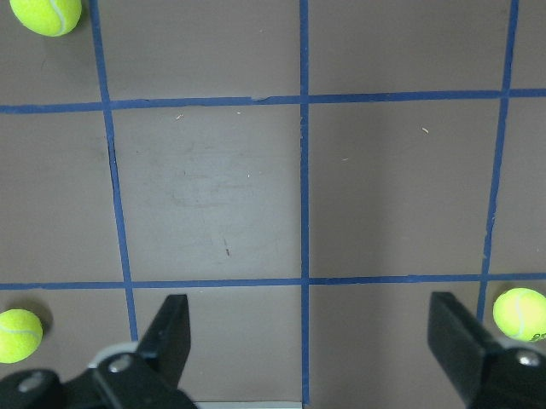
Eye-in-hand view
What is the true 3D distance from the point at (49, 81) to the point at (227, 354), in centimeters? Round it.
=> approx. 42 centimeters
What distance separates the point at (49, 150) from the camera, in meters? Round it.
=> approx. 0.50 meters
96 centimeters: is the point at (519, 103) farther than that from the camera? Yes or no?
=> no
